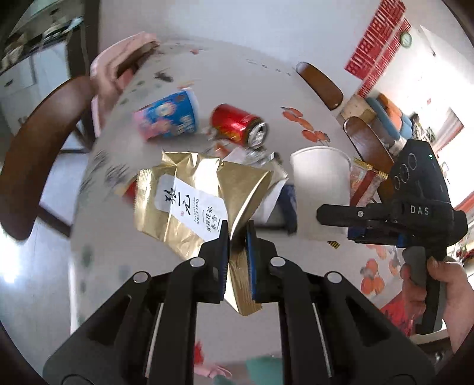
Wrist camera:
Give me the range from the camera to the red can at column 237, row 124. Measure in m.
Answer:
~0.308 metres.
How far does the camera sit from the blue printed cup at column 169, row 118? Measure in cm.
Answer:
~28.5 centimetres.
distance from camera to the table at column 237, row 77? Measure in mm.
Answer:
~583 millimetres.
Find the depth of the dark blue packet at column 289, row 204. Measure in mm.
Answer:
~302 millimetres.
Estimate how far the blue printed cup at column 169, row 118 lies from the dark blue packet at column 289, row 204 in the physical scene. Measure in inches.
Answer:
~10.0 inches.
